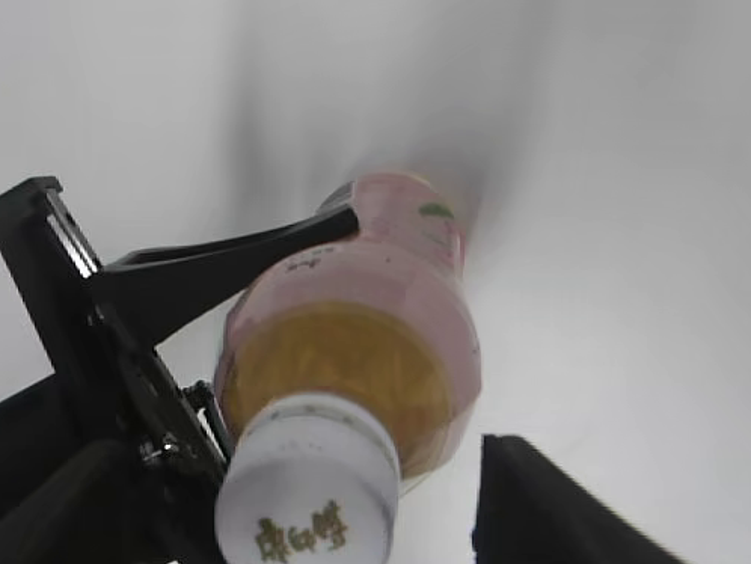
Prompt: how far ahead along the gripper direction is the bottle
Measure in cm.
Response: 2.8

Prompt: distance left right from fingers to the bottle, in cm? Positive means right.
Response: +0.9

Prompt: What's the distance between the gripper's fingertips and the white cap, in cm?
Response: 0.3

